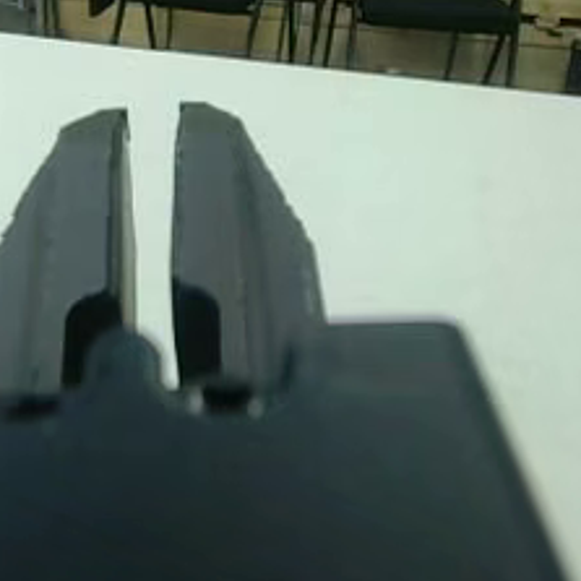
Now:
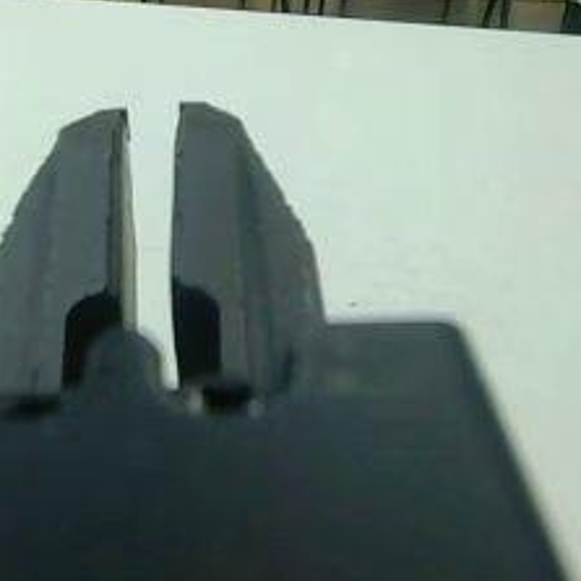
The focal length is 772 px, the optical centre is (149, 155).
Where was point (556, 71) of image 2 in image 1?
[579, 137]
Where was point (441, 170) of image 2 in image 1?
[469, 242]
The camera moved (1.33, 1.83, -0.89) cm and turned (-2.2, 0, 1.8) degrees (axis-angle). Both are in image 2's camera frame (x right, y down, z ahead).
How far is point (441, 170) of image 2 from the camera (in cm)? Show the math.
In image 1: (469, 242)
Lens distortion: small
Without the rotation = (469, 242) rotated by (2.2, 0, -1.8) degrees = (470, 202)
Parallax in y = 202 - 170 = 32 px
Pixels from centre = 202 - 155 = 47 px
Depth = (focal length * move down - pixels from centre * move ahead) / parallax = (772 * 1.83 - 47 * (-0.89)) / 32 = (1412.76 - (-41.83)) / 32 = 1454.59 / 32 = 45.5 cm
